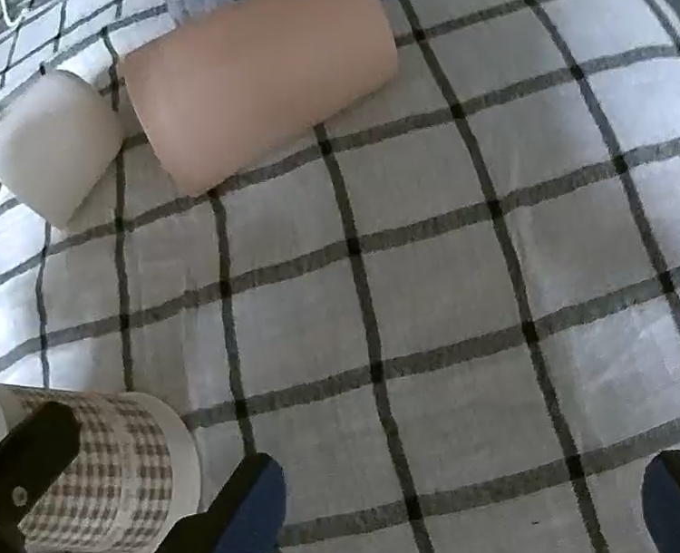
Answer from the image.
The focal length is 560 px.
| 3D dist the surface at (527, 509) to the surface at (311, 344) | 10 cm |
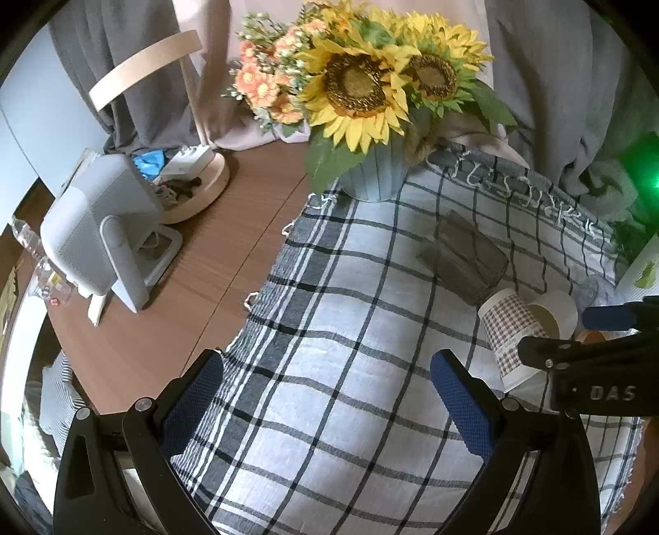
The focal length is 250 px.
| 3D dist the surface at (393, 208) to the surface at (369, 444) | 29 cm |
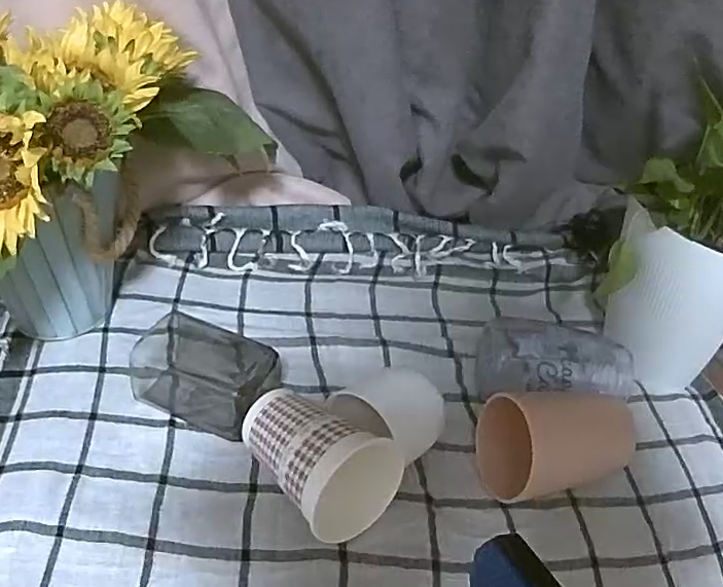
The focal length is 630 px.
| 3D dist the surface at (694, 309) to the surface at (698, 564) | 20 cm |
